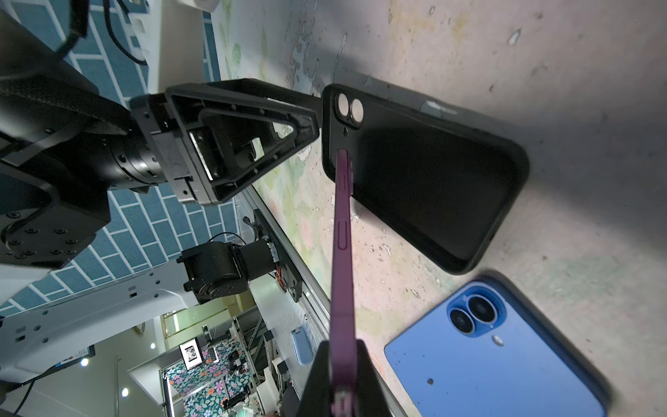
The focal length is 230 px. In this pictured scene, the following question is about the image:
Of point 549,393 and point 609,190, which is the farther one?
point 549,393

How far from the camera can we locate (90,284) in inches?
23.83

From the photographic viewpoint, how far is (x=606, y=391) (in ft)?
0.332

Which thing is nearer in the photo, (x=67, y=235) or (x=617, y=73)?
(x=617, y=73)

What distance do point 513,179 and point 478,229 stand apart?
2.9cm

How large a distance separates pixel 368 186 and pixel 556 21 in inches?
4.70

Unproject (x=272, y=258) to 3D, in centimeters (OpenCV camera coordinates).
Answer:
(-12.0, 6.9, 43.0)

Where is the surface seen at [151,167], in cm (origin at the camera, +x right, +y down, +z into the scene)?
(-13.2, -3.3, 16.5)

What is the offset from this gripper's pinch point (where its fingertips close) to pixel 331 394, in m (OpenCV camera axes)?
(-0.001, -0.003, -0.027)

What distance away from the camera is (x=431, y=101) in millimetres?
129

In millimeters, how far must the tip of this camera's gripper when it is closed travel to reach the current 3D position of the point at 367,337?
186

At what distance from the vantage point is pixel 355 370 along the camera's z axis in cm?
6.6

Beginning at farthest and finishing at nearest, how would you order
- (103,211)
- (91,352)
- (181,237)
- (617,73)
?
(181,237) > (91,352) > (103,211) > (617,73)

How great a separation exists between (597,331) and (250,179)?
7.47 inches

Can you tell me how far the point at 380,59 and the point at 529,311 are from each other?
15.7 centimetres

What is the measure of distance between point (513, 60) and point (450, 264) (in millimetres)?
96

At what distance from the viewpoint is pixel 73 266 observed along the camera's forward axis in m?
0.557

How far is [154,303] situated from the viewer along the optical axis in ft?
1.026

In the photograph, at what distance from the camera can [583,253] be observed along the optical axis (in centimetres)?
9.5

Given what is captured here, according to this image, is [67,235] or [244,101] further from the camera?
[67,235]

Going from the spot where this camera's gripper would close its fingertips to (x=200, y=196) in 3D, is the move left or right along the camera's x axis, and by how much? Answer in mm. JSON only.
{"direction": "left", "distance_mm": 86}

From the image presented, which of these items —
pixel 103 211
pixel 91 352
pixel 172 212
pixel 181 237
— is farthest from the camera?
pixel 181 237

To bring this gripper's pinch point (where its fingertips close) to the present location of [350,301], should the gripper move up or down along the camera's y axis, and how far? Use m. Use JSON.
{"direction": "up", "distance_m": 0.025}

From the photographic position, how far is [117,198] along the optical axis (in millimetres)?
523

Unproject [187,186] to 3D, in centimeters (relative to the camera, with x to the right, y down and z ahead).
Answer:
(-9.5, -1.9, 14.7)

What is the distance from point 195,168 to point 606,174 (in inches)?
7.45

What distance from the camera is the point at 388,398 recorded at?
256 mm
